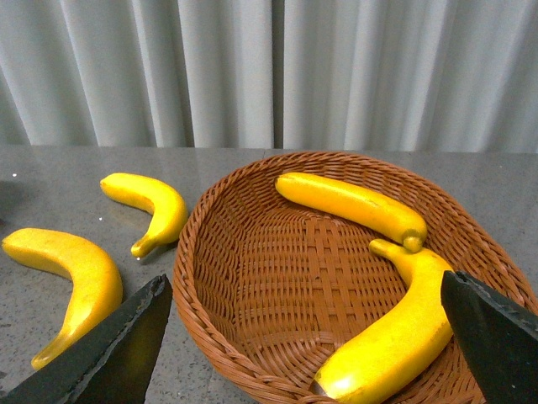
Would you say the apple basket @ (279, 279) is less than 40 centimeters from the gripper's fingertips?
yep
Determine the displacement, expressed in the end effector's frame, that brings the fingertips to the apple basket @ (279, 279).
right 0.1 centimeters, down 14.6 centimeters, forward 16.1 centimeters
